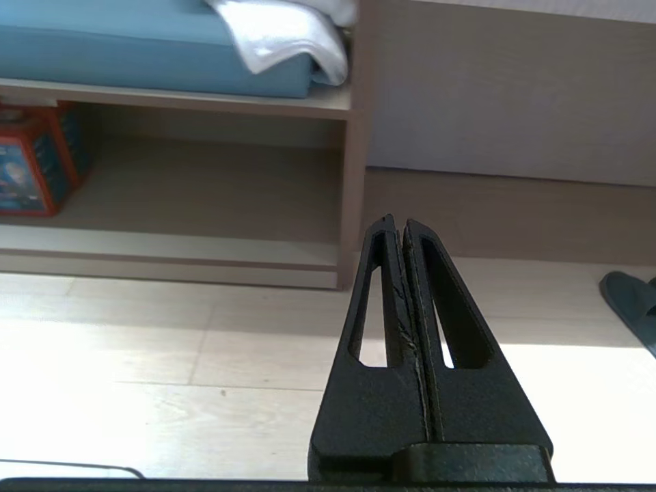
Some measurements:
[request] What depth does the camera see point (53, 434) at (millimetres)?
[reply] 751 millimetres.
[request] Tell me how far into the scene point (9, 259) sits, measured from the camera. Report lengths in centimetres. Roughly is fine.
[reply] 97 centimetres.
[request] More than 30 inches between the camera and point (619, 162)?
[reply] Yep.
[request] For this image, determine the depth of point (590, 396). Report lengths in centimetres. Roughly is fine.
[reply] 81 centimetres.
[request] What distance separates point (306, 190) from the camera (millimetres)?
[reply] 1144 millimetres.
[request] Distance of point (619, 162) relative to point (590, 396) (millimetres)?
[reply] 843 millimetres.
